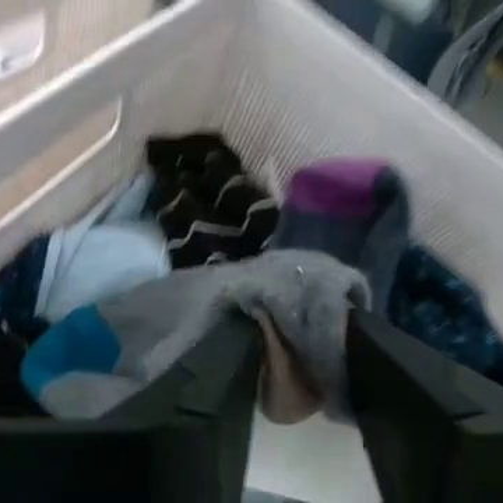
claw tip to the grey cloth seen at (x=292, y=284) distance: 1.8 centimeters
